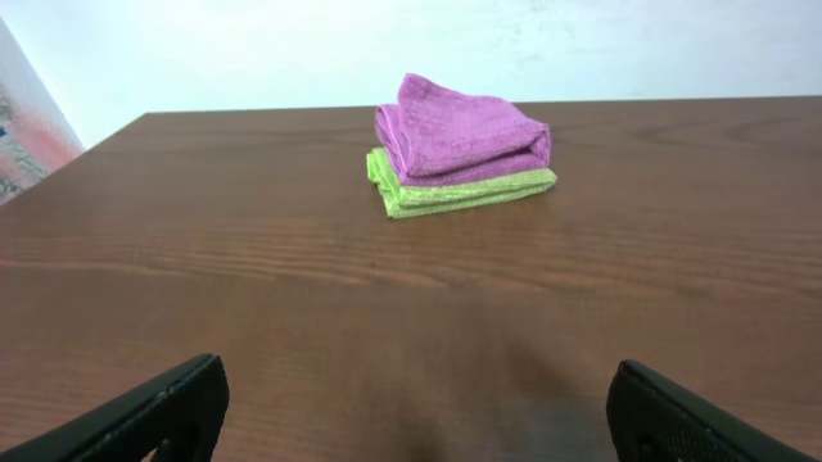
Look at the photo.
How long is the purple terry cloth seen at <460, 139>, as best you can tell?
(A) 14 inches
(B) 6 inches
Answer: B
